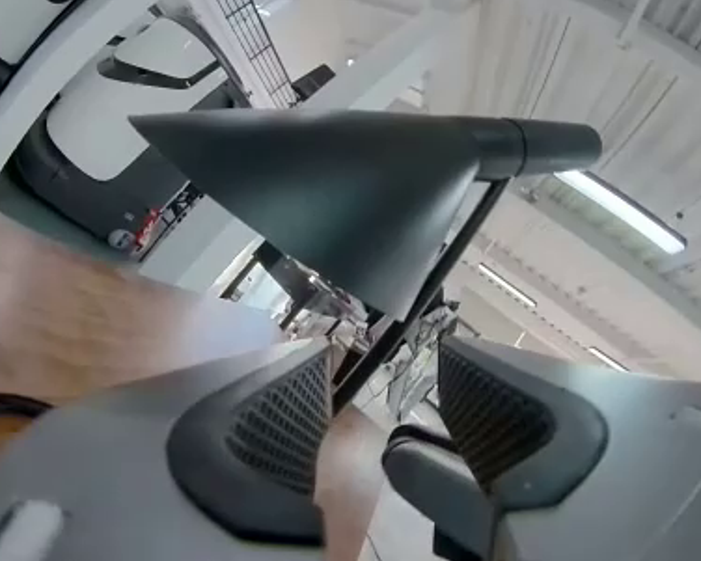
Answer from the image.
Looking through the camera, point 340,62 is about 5.84m away.
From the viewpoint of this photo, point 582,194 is 1.99m away.
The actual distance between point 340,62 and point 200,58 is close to 6.75m.
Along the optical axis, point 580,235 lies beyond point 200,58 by 1.29m.
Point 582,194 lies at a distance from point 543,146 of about 2.79m.
